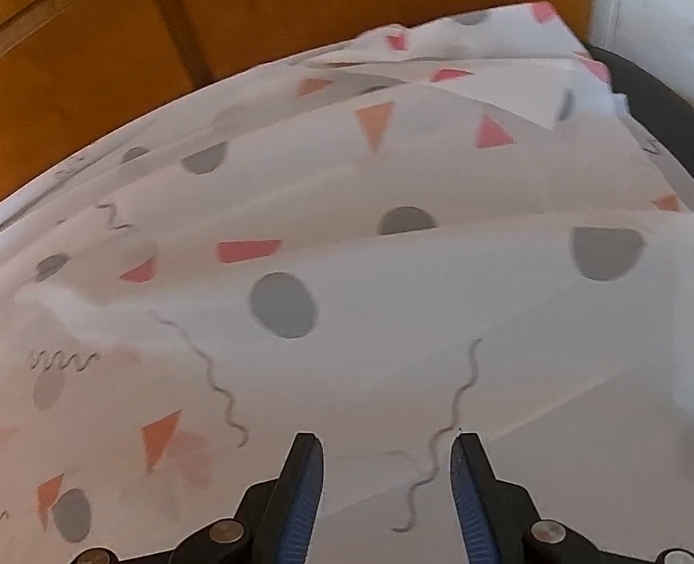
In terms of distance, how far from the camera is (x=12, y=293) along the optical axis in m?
0.261

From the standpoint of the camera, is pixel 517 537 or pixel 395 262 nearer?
pixel 517 537

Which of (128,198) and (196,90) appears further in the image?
(196,90)

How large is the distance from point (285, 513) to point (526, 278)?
0.125 meters

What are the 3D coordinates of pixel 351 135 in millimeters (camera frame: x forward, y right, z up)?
(261, 1, 87)

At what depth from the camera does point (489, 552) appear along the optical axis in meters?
0.069

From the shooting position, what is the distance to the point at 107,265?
10.01 inches

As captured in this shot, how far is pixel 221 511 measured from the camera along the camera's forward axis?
172 mm

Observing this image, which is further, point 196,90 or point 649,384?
point 196,90

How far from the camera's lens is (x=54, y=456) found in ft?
0.671

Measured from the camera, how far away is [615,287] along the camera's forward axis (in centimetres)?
15.2

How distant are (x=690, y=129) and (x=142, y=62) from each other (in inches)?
16.87

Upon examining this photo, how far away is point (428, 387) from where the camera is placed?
7.15 inches

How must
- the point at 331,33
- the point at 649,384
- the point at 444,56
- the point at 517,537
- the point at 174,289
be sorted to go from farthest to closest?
the point at 331,33
the point at 444,56
the point at 174,289
the point at 649,384
the point at 517,537

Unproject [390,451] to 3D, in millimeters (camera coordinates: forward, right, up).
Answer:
(172, 17, -68)

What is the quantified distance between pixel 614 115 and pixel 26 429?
0.439 m

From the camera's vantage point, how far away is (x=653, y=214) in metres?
0.150

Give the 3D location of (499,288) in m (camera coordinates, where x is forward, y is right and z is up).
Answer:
(0.168, 0.059, -0.002)

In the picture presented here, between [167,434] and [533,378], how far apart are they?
170 millimetres

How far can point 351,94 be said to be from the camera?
305 millimetres

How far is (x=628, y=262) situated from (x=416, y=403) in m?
0.103

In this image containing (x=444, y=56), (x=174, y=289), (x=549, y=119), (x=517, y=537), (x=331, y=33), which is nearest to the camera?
(x=517, y=537)

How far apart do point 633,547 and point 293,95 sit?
351 mm
